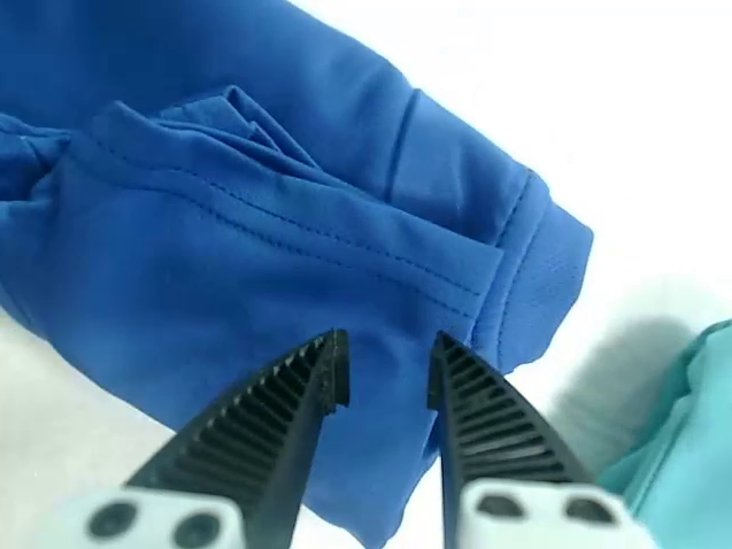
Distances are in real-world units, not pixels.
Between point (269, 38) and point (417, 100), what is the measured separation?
4.3 centimetres

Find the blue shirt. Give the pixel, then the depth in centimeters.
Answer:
[229, 253], 13.2 centimeters

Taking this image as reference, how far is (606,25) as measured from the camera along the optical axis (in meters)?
0.162

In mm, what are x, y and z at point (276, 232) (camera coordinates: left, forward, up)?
(23, 132, 11)

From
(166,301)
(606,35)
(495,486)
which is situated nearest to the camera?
(495,486)

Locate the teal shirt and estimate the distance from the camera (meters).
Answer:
(686, 448), 0.140 meters

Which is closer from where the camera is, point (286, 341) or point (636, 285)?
point (286, 341)

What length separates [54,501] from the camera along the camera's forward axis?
149 millimetres

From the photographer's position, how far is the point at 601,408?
0.170 metres

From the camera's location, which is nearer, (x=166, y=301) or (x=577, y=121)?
(x=166, y=301)

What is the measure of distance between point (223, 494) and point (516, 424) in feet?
0.169

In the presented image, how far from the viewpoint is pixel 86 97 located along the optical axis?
5.72 inches

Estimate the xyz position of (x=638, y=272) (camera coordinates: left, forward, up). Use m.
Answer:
(-0.089, 0.169, 0.001)

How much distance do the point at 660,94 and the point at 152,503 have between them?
0.180 meters

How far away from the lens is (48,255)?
0.438 ft

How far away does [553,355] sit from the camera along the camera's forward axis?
0.546ft

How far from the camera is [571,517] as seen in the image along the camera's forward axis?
2.84 inches

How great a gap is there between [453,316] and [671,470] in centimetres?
7.5

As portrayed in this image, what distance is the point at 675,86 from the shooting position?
0.547 ft
